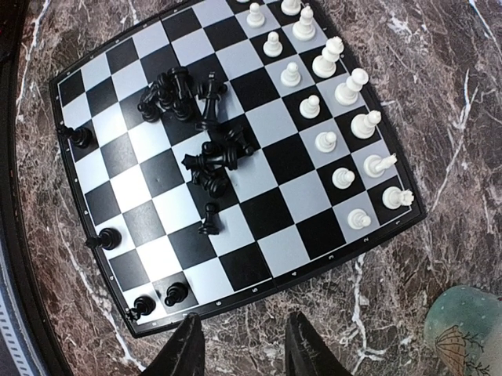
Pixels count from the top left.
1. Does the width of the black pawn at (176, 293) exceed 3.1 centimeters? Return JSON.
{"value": false}
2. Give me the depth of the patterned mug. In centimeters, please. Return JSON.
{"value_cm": 16.3}
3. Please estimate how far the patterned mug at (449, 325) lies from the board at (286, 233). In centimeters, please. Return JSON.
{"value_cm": 17.1}
